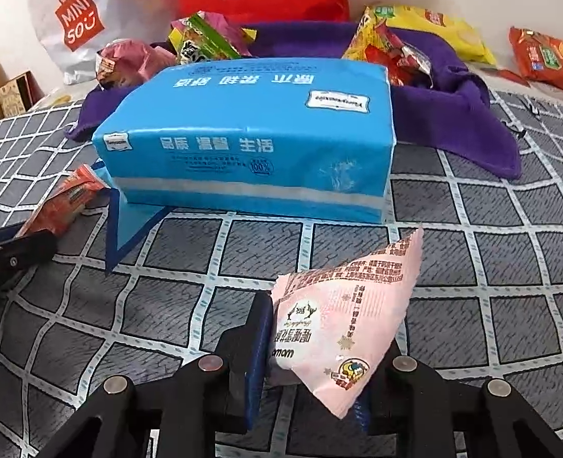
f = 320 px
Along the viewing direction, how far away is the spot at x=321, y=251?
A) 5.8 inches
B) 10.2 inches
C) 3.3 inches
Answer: A
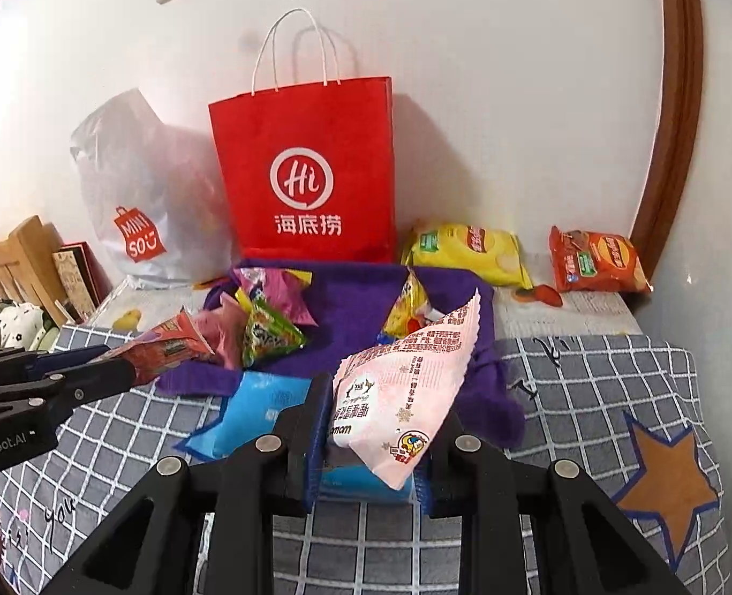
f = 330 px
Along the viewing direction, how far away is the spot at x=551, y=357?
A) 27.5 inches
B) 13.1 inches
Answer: B
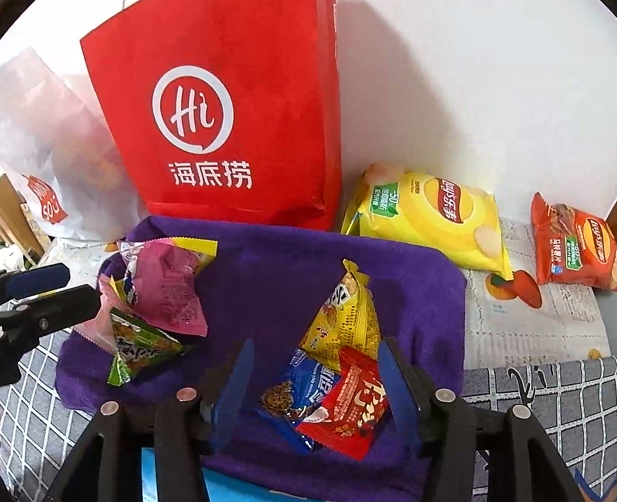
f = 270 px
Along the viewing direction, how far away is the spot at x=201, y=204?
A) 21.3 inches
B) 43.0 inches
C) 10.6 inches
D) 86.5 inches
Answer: C
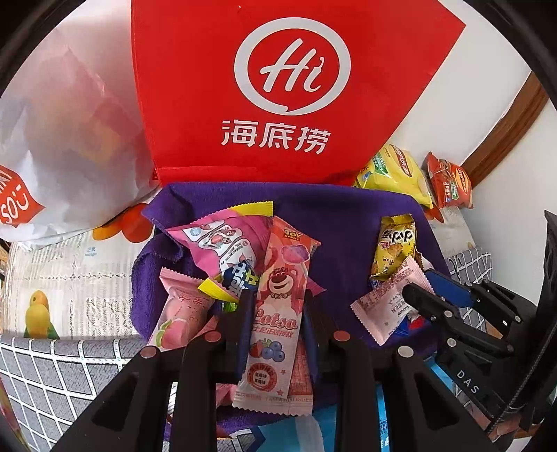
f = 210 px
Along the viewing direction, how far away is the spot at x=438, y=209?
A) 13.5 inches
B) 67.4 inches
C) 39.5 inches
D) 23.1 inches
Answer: A
